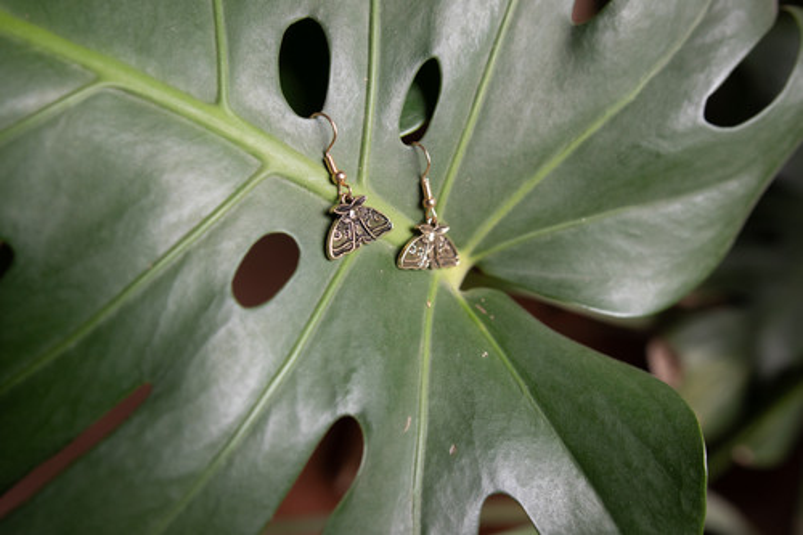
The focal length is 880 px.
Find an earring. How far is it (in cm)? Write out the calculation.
Position in the image: (349, 211)
Edge pixels: (323, 113), (358, 248)
Size in pixels = √((358 - 323)² + (248 - 113)²) = 139 px
Real size ≈ 4.1 cm
Distance = focal length · real size / size in pixels = 880 · 4.1 / 139 = 26.0 cm
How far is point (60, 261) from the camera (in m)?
0.23
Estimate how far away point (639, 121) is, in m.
0.28
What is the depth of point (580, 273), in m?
0.30
